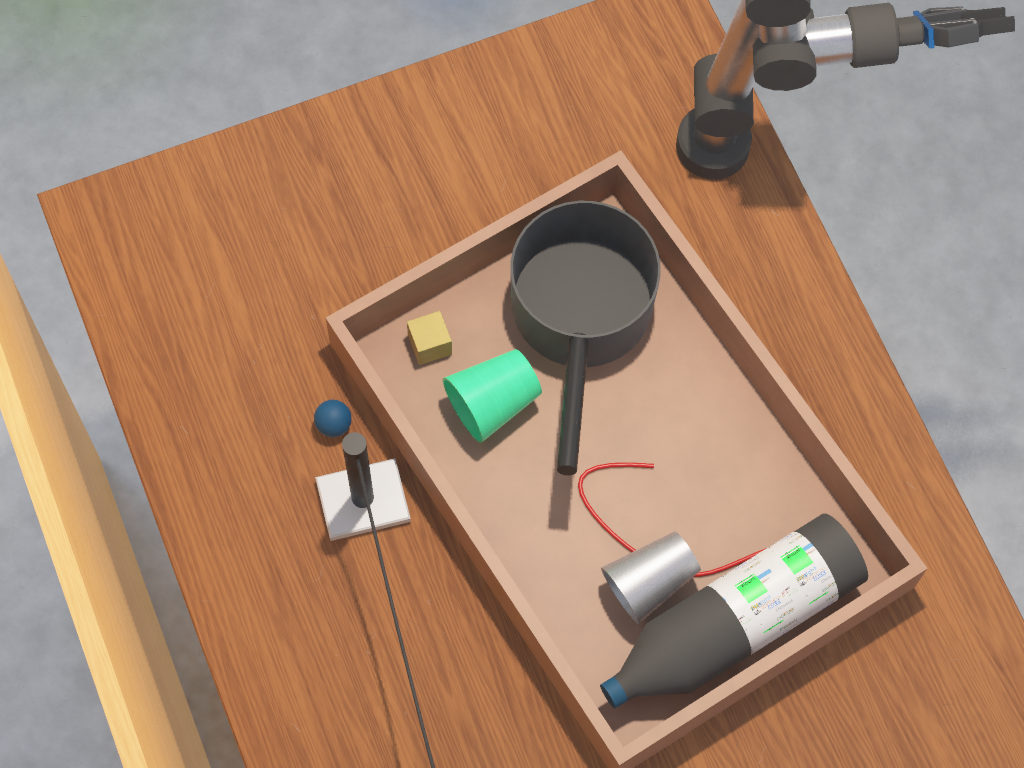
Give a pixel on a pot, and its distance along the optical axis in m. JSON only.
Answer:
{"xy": [582, 296], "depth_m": 2.515}

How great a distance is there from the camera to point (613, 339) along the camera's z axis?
242.0 cm

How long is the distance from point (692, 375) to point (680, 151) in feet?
0.922

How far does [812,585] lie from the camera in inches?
90.89

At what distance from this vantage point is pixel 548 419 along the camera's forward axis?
8.078 feet

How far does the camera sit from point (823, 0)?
3708mm

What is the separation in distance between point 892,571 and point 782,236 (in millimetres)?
429

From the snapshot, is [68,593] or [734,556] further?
[734,556]

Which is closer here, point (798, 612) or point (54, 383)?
point (798, 612)

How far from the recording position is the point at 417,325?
245.9 cm

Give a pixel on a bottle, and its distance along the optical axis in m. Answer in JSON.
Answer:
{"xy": [741, 612], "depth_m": 2.291}

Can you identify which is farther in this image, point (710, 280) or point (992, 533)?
point (992, 533)

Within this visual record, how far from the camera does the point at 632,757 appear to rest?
225.1 centimetres

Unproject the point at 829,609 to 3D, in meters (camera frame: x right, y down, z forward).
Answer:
(0.352, 0.250, 2.384)

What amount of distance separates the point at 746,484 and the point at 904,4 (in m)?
1.541

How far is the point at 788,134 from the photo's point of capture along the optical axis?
3.611 meters

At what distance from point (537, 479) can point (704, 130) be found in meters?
0.446

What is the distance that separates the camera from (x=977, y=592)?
2.396m

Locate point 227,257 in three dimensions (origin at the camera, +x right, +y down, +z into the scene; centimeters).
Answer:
(-33.5, -14.9, 253.5)
